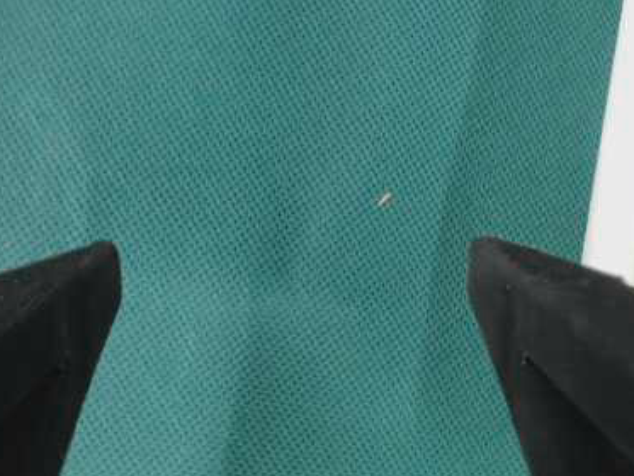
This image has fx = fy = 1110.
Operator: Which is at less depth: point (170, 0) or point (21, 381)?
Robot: Point (21, 381).
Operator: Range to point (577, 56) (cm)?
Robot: About 24.6 centimeters.
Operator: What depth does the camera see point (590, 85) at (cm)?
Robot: About 24.6 centimeters.
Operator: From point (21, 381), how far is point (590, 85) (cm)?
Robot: About 16.5 centimeters.
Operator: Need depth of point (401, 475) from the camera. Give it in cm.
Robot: About 22.9 centimeters.
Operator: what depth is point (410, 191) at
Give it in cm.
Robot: About 23.4 centimeters.
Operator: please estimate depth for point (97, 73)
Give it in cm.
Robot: About 21.9 centimeters.
